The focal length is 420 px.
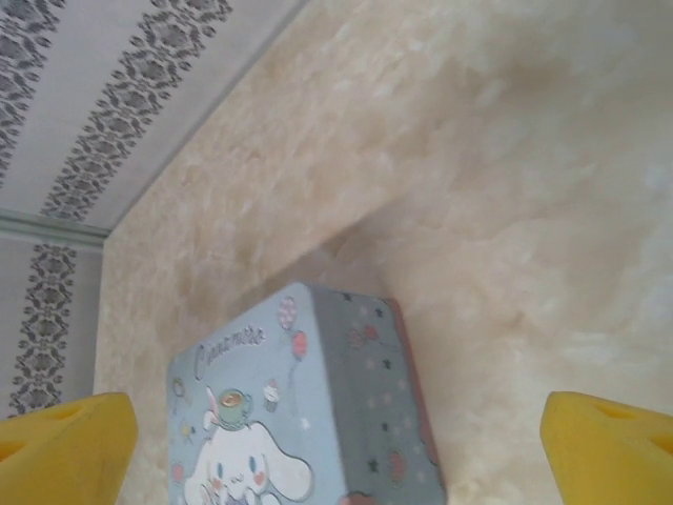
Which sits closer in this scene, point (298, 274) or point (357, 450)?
point (357, 450)

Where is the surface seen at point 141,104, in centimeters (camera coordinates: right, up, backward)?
(-25.9, 20.2, -54.5)

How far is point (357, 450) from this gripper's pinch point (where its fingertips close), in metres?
0.10

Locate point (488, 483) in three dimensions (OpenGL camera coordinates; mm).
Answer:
(75, -111, -202)

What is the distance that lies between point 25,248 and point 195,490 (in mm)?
710

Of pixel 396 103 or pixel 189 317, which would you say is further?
pixel 189 317

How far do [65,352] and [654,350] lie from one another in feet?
2.78

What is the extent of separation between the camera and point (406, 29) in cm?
29.4

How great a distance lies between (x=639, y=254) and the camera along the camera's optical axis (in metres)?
0.17

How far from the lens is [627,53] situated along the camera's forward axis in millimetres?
189

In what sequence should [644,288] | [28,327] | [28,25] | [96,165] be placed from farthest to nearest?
1. [28,327]
2. [96,165]
3. [28,25]
4. [644,288]

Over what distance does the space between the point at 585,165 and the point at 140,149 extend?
2.015 ft

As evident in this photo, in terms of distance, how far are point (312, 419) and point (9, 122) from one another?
0.61 m

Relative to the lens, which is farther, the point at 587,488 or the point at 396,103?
the point at 396,103

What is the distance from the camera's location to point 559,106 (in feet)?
0.68

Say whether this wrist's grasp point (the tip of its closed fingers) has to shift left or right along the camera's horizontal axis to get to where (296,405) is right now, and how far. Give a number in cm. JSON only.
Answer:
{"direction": "left", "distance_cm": 2.0}

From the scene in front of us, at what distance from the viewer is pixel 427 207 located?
0.26 meters

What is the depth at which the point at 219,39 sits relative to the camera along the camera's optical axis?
0.47 meters

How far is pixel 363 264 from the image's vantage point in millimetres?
288

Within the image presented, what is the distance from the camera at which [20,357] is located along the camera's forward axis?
0.69 meters

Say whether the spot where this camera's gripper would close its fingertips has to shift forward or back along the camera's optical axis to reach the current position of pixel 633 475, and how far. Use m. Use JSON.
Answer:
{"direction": "back", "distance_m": 0.027}

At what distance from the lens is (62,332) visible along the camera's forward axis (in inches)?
29.12

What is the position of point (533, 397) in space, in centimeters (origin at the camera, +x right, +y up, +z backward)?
(9.3, -6.6, -19.3)

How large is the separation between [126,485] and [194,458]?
35.2 centimetres

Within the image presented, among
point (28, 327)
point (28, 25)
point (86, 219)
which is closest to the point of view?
point (28, 25)

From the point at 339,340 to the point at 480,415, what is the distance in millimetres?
82

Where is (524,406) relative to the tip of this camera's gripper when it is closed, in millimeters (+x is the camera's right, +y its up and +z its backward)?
(89, -36, -102)
